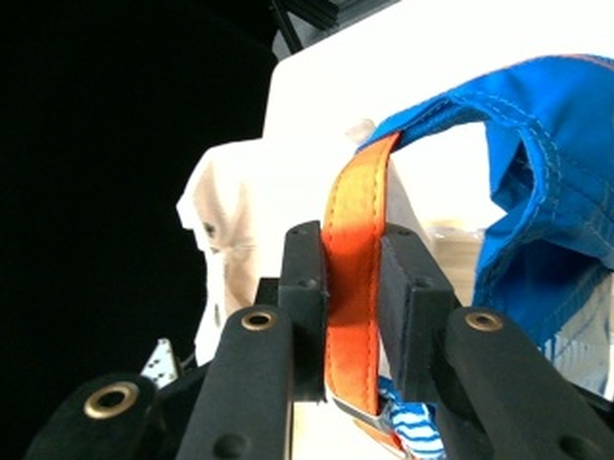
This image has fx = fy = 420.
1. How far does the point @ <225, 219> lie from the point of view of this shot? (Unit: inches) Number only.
10
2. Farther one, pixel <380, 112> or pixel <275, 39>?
pixel <275, 39>
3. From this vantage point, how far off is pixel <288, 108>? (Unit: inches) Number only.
26
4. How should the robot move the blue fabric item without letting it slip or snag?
Keep a firm grip on its strap and lift slowly so the loose fabric doesn't catch on anything.
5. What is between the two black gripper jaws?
An orange strap
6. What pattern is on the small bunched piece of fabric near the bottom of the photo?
Blue and white stripes
